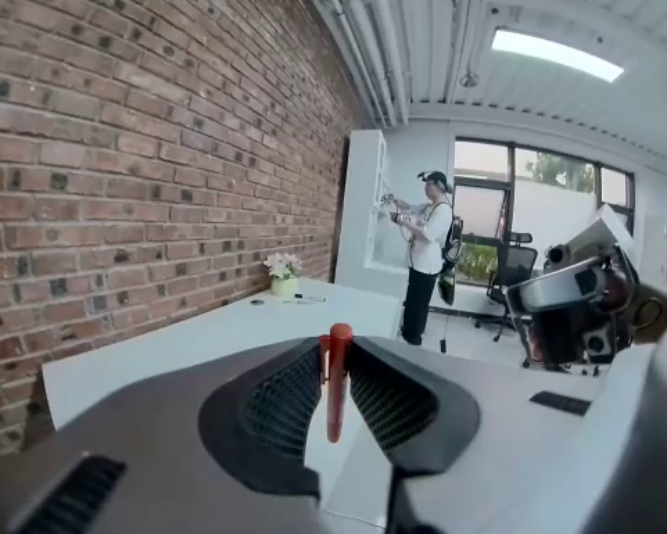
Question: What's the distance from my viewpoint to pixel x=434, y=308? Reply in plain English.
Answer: The camera sees pixel x=434, y=308 at a depth of 265.6 cm.

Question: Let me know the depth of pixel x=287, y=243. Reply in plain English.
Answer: The range from the camera to pixel x=287, y=243 is 114.8 cm.

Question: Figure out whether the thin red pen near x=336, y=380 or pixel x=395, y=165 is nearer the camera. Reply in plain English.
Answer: Checking pixel x=395, y=165 against the thin red pen near x=336, y=380, the one with less depth is the thin red pen near x=336, y=380.

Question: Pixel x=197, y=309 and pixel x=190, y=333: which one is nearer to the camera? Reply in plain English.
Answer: Of pixel x=197, y=309 and pixel x=190, y=333, the camera is closer to pixel x=190, y=333.

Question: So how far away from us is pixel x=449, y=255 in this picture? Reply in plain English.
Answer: In this image, the depth of pixel x=449, y=255 is roughly 177.7 cm.

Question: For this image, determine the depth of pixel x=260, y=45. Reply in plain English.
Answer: From the viewpoint of this photo, pixel x=260, y=45 is 55.4 cm away.

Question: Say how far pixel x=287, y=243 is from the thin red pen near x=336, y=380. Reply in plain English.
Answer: The distance separating pixel x=287, y=243 and the thin red pen near x=336, y=380 is roughly 108.2 cm.

